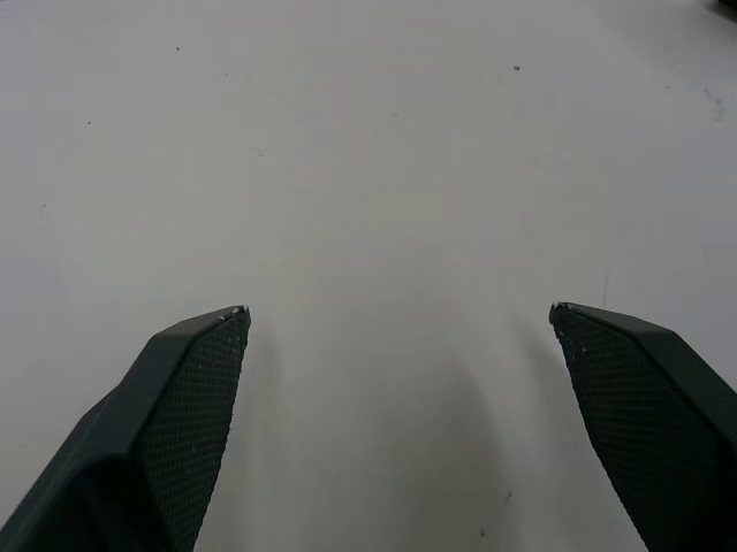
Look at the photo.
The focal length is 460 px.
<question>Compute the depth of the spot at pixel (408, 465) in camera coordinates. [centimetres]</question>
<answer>11 cm</answer>
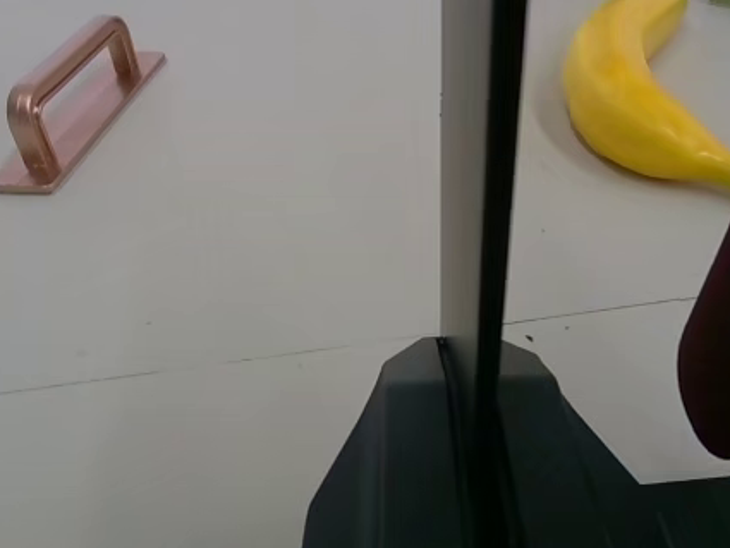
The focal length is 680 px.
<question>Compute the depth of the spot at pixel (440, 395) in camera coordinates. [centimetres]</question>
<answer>7 cm</answer>
